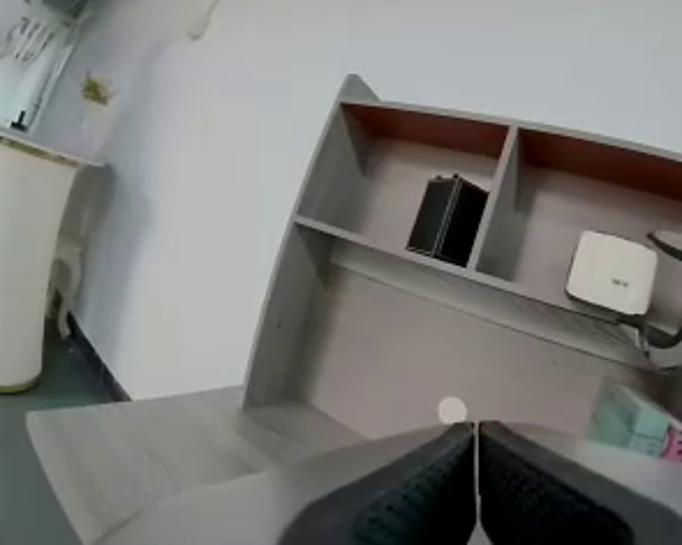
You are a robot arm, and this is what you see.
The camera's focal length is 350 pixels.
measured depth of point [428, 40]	25.3 inches
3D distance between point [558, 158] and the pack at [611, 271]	9.2 inches
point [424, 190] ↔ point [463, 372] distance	12.7 inches
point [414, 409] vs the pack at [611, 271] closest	the pack at [611, 271]
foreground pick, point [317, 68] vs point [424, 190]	point [424, 190]
